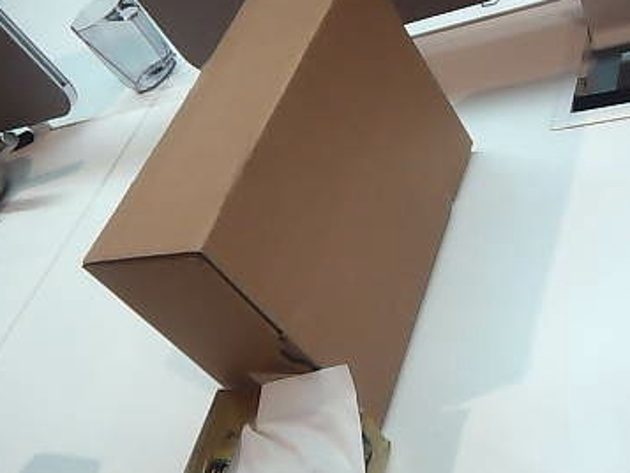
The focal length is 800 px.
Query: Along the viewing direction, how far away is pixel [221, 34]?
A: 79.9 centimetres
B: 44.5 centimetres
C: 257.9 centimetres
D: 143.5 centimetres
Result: A
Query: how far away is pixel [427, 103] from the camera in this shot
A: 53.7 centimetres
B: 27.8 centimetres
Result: A
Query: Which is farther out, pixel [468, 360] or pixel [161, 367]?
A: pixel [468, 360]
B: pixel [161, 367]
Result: B
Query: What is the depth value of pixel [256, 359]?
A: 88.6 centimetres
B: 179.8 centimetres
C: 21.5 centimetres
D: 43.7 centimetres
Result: D
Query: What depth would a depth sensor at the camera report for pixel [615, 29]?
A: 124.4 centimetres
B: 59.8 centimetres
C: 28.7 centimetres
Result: B
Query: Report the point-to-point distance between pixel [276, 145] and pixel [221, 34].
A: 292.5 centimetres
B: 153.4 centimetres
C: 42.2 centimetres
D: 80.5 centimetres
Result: C
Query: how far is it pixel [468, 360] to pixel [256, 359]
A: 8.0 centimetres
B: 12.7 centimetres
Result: B
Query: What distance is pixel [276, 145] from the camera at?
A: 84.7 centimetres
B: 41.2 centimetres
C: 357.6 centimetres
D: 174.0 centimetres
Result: B
